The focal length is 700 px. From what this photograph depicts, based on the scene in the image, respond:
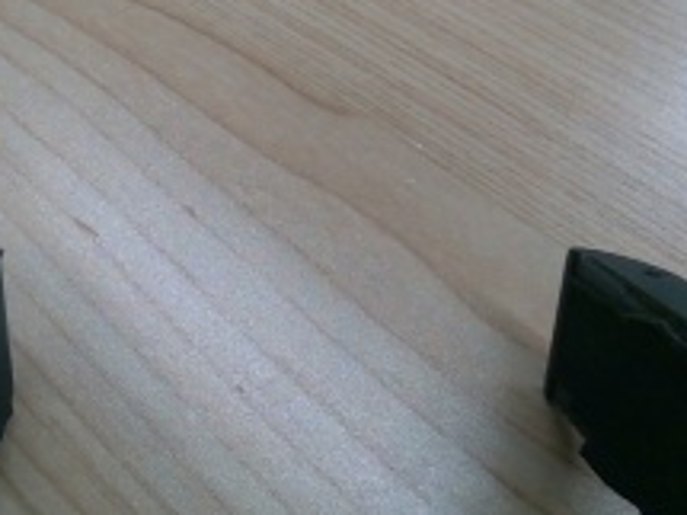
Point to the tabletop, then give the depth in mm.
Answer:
[314, 103], 131 mm

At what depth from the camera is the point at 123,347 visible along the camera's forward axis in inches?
4.07

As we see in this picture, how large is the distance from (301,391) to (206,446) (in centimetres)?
1.6

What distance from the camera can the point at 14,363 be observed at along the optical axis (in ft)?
0.327

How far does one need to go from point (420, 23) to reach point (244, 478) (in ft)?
0.314

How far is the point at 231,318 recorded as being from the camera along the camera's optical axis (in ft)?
0.356

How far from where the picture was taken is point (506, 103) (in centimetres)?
13.7

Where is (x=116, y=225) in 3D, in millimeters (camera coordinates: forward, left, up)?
(113, 38, 5)

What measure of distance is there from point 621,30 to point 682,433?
3.96 inches

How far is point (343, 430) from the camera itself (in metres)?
0.103

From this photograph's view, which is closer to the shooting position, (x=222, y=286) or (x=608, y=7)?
(x=222, y=286)

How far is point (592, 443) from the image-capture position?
8.9 centimetres

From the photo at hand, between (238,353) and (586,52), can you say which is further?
(586,52)

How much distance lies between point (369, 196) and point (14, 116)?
2.62 inches

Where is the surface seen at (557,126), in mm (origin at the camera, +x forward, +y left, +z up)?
(136, -38, 24)

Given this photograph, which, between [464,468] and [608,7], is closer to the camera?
[464,468]

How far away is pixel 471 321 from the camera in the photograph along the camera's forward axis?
115mm

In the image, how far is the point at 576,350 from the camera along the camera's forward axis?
0.090m
